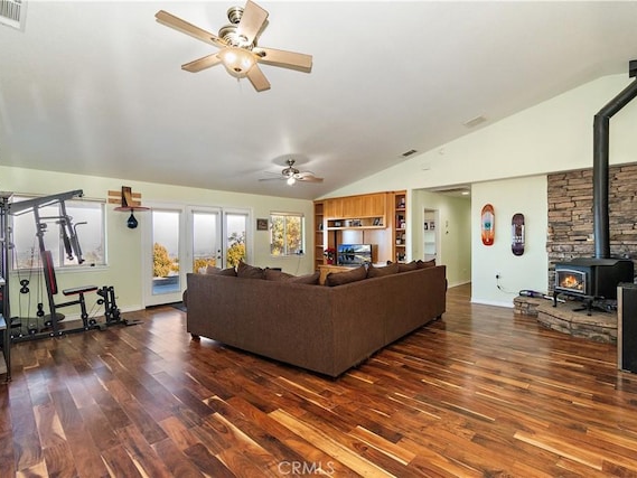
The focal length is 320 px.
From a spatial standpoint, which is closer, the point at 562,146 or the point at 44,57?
the point at 44,57

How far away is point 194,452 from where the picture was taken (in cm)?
190

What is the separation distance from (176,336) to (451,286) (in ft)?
20.9

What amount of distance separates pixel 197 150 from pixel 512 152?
16.7ft

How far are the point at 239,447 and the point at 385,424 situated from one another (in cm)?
95

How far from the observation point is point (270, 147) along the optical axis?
5.04 m

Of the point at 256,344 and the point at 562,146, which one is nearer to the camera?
the point at 256,344

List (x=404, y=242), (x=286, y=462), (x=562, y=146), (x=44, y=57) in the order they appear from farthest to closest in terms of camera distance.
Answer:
(x=404, y=242) > (x=562, y=146) > (x=44, y=57) > (x=286, y=462)

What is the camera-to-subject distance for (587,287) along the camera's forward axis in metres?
3.98

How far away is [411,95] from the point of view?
13.1 feet

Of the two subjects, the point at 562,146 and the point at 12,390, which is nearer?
the point at 12,390

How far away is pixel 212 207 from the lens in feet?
22.5

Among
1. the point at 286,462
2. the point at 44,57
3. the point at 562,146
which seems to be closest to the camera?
the point at 286,462

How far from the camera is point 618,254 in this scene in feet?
14.4

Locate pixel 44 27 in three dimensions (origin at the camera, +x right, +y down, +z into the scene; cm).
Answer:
(-208, -161, 252)

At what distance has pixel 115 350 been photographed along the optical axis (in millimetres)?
3701

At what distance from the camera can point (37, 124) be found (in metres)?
3.72

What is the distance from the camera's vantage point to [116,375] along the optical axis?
9.90ft

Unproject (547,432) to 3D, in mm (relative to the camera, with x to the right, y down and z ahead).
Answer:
(1475, 1243, 1954)

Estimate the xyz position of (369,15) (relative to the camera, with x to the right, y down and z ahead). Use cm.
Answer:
(45, -191, 268)

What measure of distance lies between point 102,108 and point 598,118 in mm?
6159

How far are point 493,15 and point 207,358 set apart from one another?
4338 mm

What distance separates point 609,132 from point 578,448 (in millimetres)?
4482
